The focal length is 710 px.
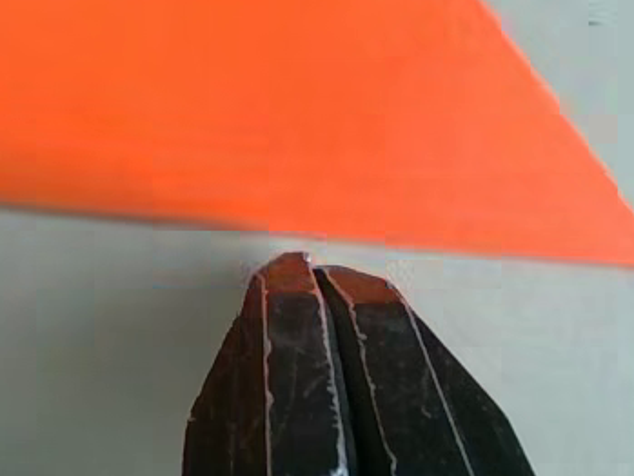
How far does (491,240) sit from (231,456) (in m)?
0.066

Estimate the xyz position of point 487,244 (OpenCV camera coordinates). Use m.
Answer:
(0.027, 0.001, 0.115)

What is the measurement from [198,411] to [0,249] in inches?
1.96

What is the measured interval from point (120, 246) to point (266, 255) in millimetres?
21

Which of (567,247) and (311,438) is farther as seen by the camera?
(567,247)

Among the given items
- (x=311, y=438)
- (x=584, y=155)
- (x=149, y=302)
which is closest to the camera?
(x=311, y=438)

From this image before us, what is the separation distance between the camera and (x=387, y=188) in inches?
4.40

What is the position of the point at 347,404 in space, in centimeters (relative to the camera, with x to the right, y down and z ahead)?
(0.3, 1.5, 6.7)

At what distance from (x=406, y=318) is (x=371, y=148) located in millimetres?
44

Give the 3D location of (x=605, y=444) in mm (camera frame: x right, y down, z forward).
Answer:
(40, 29, 103)

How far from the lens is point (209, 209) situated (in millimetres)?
105

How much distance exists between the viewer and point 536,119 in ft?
0.408

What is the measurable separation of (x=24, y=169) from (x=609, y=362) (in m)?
0.092

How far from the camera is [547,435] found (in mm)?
103

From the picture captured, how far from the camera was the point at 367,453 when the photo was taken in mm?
63

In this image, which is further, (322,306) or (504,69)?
(504,69)

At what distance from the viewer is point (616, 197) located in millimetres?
121

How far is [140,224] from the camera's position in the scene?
0.337ft

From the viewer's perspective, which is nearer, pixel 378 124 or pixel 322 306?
pixel 322 306

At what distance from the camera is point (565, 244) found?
116mm

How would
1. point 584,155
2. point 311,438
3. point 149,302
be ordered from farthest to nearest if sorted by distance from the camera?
point 584,155 → point 149,302 → point 311,438

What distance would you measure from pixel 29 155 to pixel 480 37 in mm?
80

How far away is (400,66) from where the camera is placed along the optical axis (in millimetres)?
120
